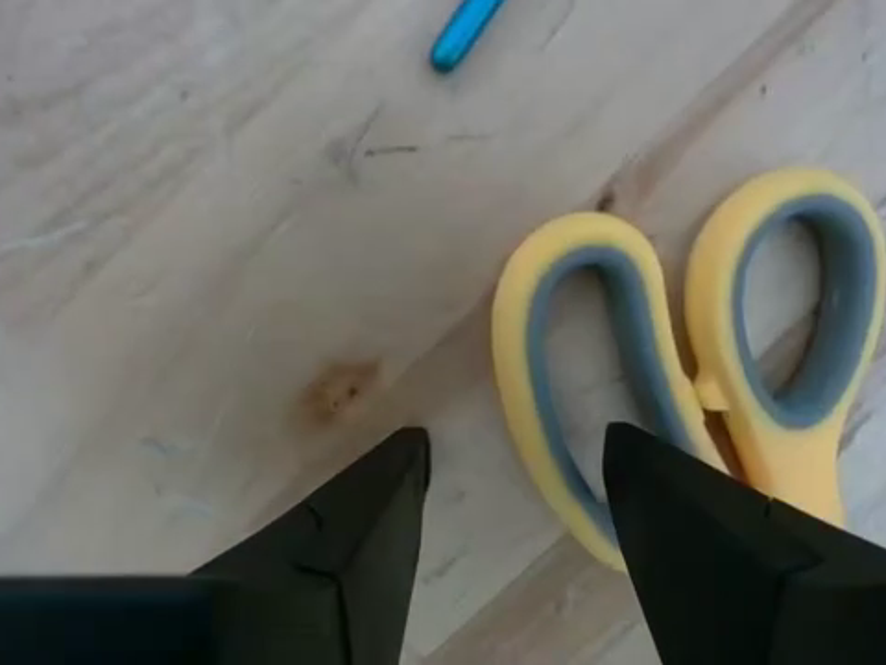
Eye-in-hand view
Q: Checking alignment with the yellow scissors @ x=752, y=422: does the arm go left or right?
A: right
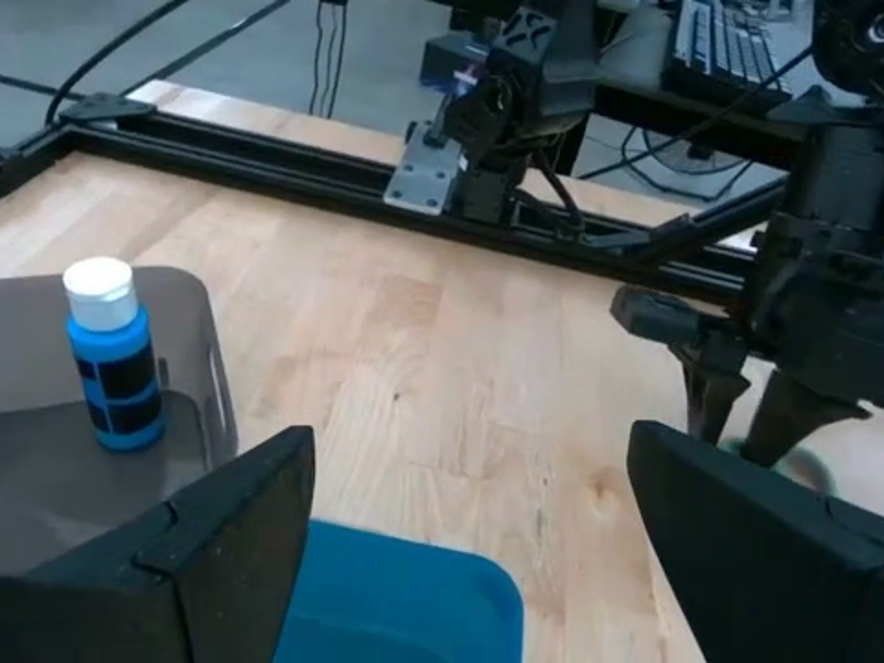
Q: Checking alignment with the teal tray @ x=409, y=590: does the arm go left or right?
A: left
